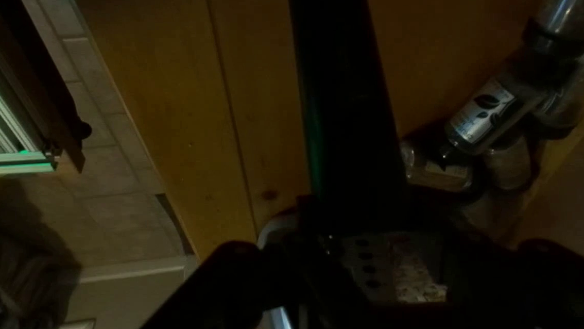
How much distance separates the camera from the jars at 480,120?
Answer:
Roughly 321 mm.
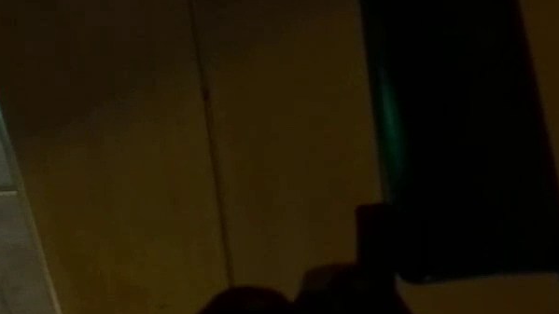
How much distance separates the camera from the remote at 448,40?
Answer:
Roughly 157 mm.
